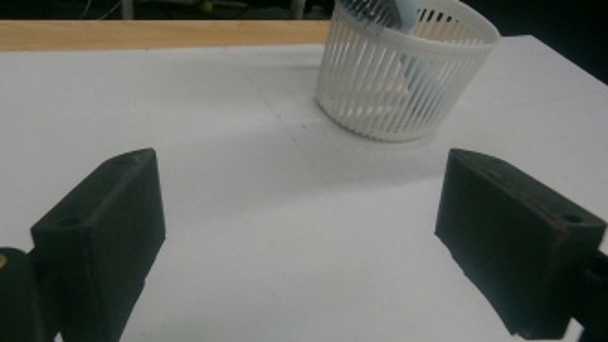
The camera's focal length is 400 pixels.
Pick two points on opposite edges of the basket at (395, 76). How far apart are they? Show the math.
Physical size ≈ 12.7 cm
Edge pixels: (334, 13), (457, 100)
Apparent size = √((457 − 334)² + (100 − 13)²) = 151 px
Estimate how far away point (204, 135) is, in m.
0.31
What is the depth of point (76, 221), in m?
0.07
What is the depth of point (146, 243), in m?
0.10
